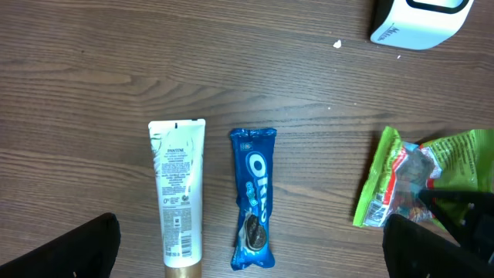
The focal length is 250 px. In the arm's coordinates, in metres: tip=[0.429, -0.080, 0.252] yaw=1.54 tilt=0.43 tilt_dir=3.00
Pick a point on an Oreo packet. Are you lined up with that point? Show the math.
Oreo packet: pixel (252, 142)
Where the gripper would land: (239, 160)
Gap right in the picture: about 0.017 m
Gap up in the picture: about 0.023 m
Picture right, in the arm's axes = (cos(yaw), sin(yaw)) = (cos(1.54), sin(1.54)) = (0.031, 1.000)
Picture up, in the arm's axes = (-sin(yaw), cos(yaw)) = (-1.000, 0.031)
Move = gap right * picture right + gap up * picture up = 0.017 * (0.031, 1.000) + 0.023 * (-1.000, 0.031) = (-0.022, 0.018) m
New position = tip + move = (0.429, -0.080) + (-0.022, 0.018) = (0.407, -0.062) m
Length of the move = sqrt((-0.022)^2 + 0.018^2) = 0.028 m
Lined up (within 0.02 m)? 0.028 >= 0.02, so no
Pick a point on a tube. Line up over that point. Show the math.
Tube: pixel (177, 135)
Where the gripper would land: (239, 160)
Gap right in the picture: about -0.083 m
Gap up in the picture: about 0.030 m
Picture right, in the arm's axes = (cos(yaw), sin(yaw)) = (cos(1.54), sin(1.54)) = (0.031, 1.000)
Picture up, in the arm's axes = (-sin(yaw), cos(yaw)) = (-1.000, 0.031)
Move = gap right * picture right + gap up * picture up = -0.083 * (0.031, 1.000) + 0.030 * (-1.000, 0.031) = (-0.033, -0.082) m
New position = tip + move = (0.429, -0.080) + (-0.033, -0.082) = (0.396, -0.162) m
Length of the move = sqrt((-0.033)^2 + (-0.082)^2) = 0.088 m
Lined up to begin with (within 0.02 m)? 0.088 >= 0.02, so no
